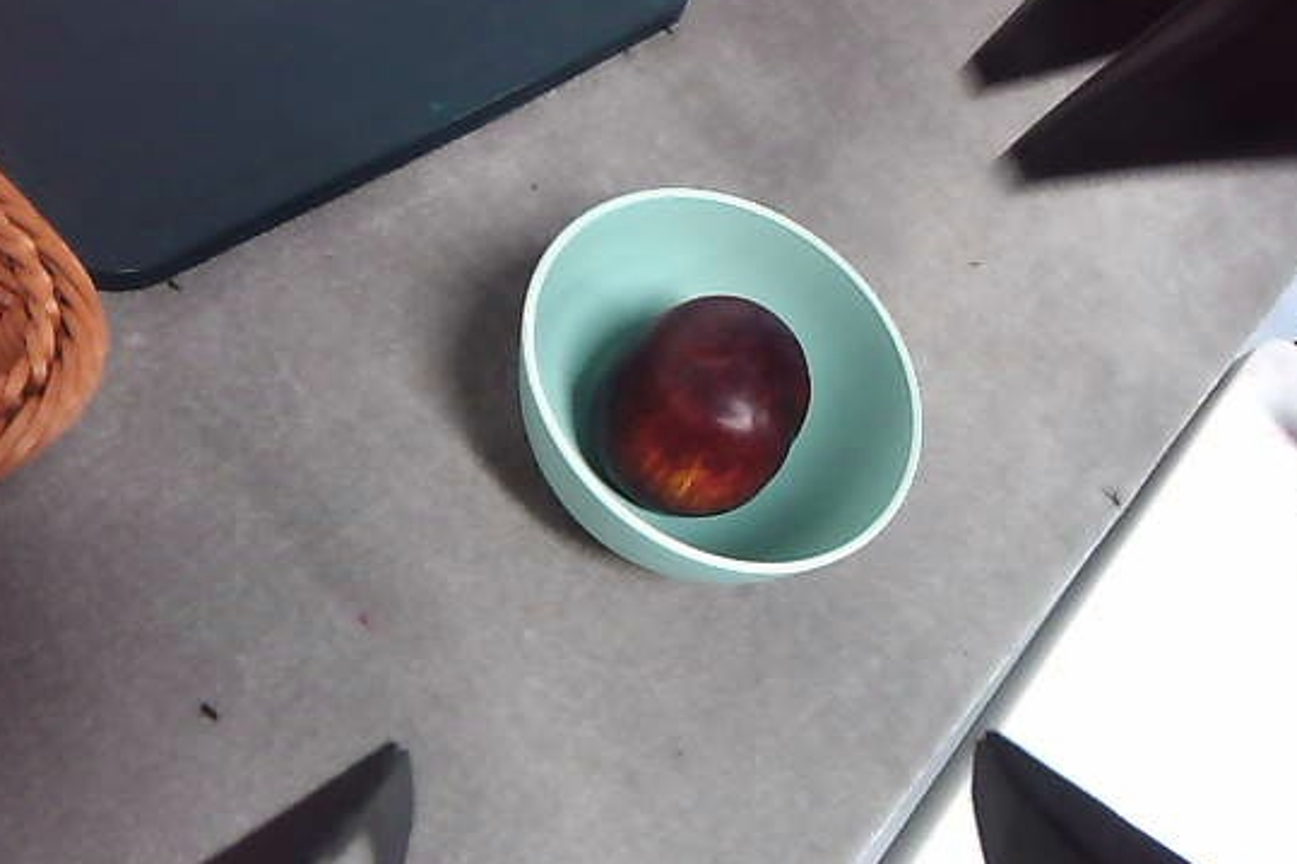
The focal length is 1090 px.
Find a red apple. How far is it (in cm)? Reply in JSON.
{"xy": [708, 398], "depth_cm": 29.6}
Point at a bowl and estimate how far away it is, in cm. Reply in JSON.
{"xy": [638, 253], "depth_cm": 33.5}
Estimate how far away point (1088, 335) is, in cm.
44.9
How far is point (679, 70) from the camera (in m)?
0.417
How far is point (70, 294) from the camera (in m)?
0.233
